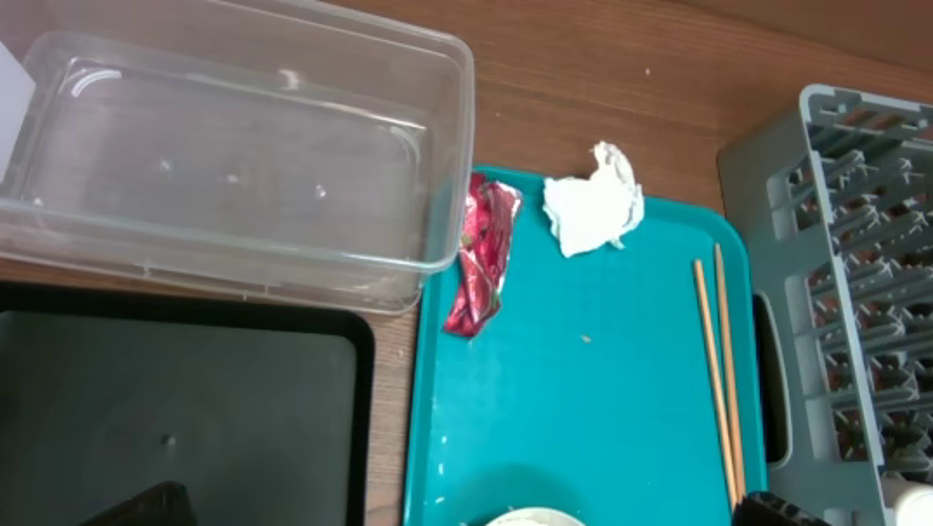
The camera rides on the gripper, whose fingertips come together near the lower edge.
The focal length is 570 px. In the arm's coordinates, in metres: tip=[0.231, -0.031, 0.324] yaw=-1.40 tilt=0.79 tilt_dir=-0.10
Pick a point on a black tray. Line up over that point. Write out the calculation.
Black tray: pixel (92, 393)
Going straight down, the gripper lands at: (343, 492)
Error right in the picture ~ -0.172 m
Error up in the picture ~ 0.063 m
Picture right, in the arm's axes = (cos(yaw), sin(yaw)) = (cos(-1.40), sin(-1.40)) = (0.170, -0.985)
Picture up, in the arm's axes = (-sin(yaw), cos(yaw)) = (0.985, 0.170)
Move = error right * picture right + error up * picture up = -0.172 * (0.170, -0.985) + 0.063 * (0.985, 0.170) = (0.033, 0.180) m
Target = tip + move = (0.231, -0.031) + (0.033, 0.180) = (0.264, 0.149) m
Distance to move = sqrt(0.033**2 + 0.180**2) = 0.183 m
Lined up before moving (within 0.02 m)? 0.183 >= 0.02, so no
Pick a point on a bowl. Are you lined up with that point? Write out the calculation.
Bowl: pixel (528, 521)
Going straight down, the gripper lands at: (343, 492)
Error right in the picture ~ 0.132 m
Error up in the picture ~ -0.020 m
Picture right, in the arm's axes = (cos(yaw), sin(yaw)) = (cos(-1.40), sin(-1.40)) = (0.170, -0.985)
Picture up, in the arm's axes = (-sin(yaw), cos(yaw)) = (0.985, 0.170)
Move = error right * picture right + error up * picture up = 0.132 * (0.170, -0.985) + (-0.020) * (0.985, 0.170) = (0.003, -0.133) m
Target = tip + move = (0.231, -0.031) + (0.003, -0.133) = (0.234, -0.164) m
Distance to move = sqrt(0.003**2 + (-0.133)**2) = 0.133 m
Lined up (within 0.02 m)? 0.133 >= 0.02, so no
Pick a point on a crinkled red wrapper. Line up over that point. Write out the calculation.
Crinkled red wrapper: pixel (493, 202)
Going straight down, the gripper lands at: (343, 492)
Error right in the picture ~ 0.103 m
Error up in the picture ~ 0.229 m
Picture right, in the arm's axes = (cos(yaw), sin(yaw)) = (cos(-1.40), sin(-1.40)) = (0.170, -0.985)
Picture up, in the arm's axes = (-sin(yaw), cos(yaw)) = (0.985, 0.170)
Move = error right * picture right + error up * picture up = 0.103 * (0.170, -0.985) + 0.229 * (0.985, 0.170) = (0.243, -0.063) m
Target = tip + move = (0.231, -0.031) + (0.243, -0.063) = (0.474, -0.094) m
Distance to move = sqrt(0.243**2 + (-0.063)**2) = 0.251 m
Lined up before moving (within 0.02 m)? 0.251 >= 0.02, so no
